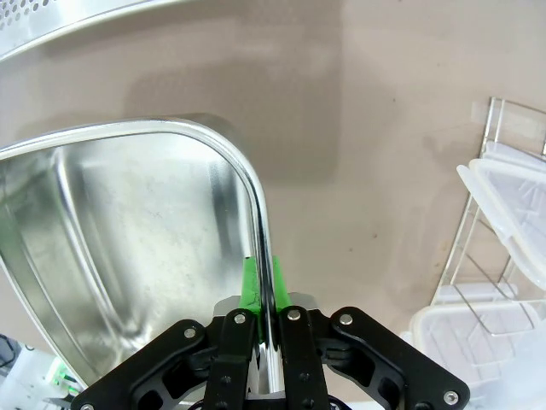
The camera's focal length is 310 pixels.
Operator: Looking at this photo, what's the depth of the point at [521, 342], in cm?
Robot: 23.7cm
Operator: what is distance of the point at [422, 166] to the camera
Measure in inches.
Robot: 9.9in
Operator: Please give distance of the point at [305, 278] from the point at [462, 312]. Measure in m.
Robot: 0.174m
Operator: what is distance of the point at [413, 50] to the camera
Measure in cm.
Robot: 21.0cm
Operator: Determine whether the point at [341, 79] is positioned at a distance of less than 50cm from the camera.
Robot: Yep
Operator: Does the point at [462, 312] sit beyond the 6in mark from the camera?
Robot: Yep
